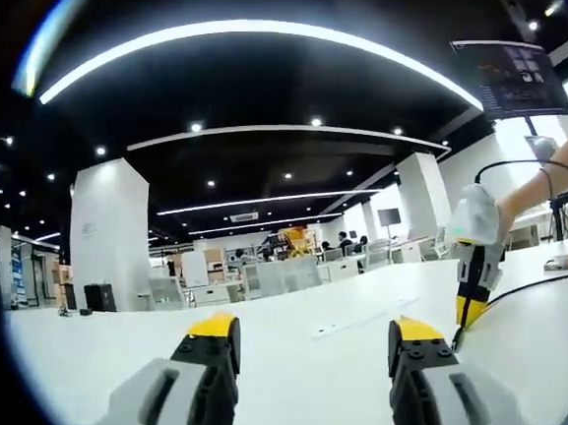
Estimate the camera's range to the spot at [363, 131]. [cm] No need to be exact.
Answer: That's 302 centimeters.
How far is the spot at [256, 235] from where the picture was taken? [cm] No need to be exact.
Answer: Close to 568 centimeters.
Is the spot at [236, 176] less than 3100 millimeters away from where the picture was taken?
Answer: no
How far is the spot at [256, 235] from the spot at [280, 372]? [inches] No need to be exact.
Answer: Roughly 217 inches.
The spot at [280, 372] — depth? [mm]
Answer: Its depth is about 239 millimeters.
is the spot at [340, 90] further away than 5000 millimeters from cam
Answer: no
